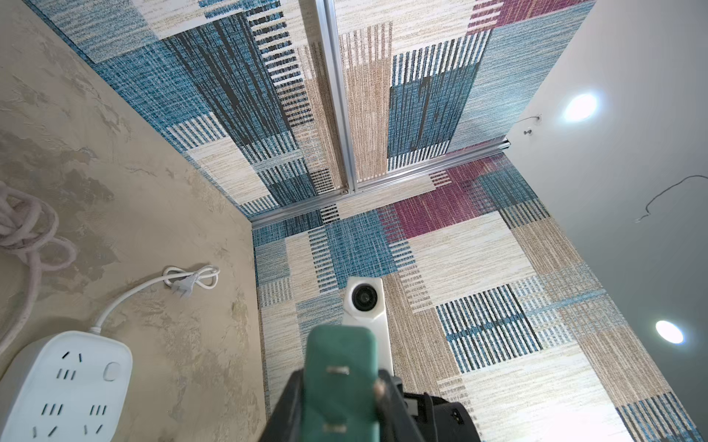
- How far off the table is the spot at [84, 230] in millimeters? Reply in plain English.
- The spot at [84, 230] is 0 mm above the table.
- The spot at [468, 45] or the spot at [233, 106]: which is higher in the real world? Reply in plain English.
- Of the spot at [468, 45] and the spot at [233, 106], the spot at [468, 45] is higher.
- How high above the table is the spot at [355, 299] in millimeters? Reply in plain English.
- Relative to the table, the height of the spot at [355, 299] is 305 mm.
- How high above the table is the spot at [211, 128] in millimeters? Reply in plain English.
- The spot at [211, 128] is 79 mm above the table.
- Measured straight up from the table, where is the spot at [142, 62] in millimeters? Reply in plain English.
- The spot at [142, 62] is 54 mm above the table.
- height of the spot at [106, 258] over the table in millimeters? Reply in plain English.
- The spot at [106, 258] is 0 mm above the table.
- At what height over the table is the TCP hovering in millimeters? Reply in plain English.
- The fingertips are 298 mm off the table.
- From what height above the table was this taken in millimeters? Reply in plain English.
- The camera is 314 mm above the table.
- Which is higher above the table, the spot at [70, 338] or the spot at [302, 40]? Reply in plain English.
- Of the spot at [70, 338] and the spot at [302, 40], the spot at [302, 40] is higher.
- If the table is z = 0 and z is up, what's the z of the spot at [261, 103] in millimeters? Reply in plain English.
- The spot at [261, 103] is 205 mm above the table.
